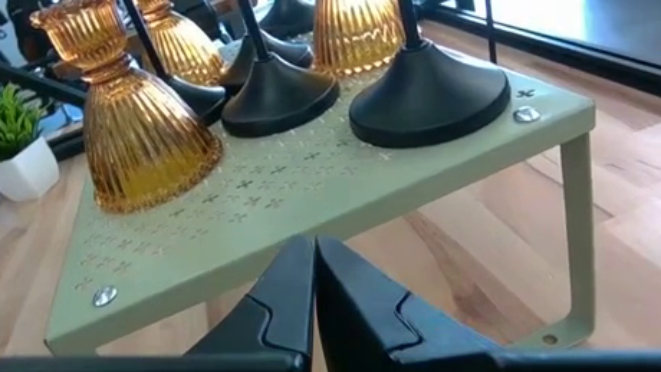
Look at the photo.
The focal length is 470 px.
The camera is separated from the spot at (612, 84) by 45.7 cm.
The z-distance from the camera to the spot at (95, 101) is 20.2 cm.
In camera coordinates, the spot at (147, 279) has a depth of 16.5 cm.
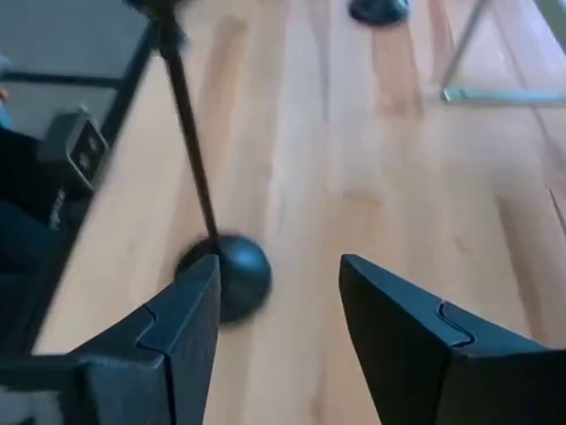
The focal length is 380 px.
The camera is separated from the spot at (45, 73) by 157.4 cm.
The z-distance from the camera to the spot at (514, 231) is 30.2 cm.
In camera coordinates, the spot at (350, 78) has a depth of 38.9 cm.
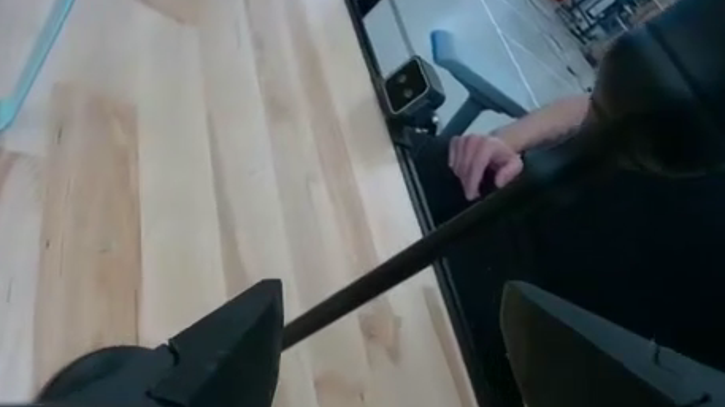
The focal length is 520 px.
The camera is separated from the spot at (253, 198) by 31.9 cm.
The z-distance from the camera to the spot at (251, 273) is 29.2 cm.
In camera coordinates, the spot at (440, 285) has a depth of 41.2 cm.
